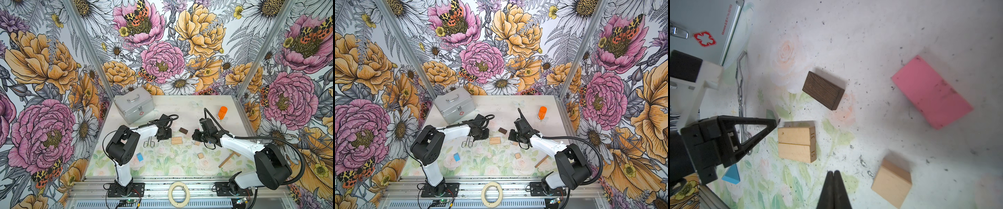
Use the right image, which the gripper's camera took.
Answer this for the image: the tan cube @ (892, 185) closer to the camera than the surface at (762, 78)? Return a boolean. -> True
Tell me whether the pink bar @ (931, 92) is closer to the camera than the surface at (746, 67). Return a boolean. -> True
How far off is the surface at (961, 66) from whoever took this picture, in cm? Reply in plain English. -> Relative to the camera, the surface at (961, 66) sits at a depth of 10 centimeters.
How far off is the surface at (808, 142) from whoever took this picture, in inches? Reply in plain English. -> Measured from the camera, the surface at (808, 142) is 7 inches away.
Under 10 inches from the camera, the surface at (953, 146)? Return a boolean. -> True
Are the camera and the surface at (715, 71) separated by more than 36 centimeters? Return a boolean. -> False
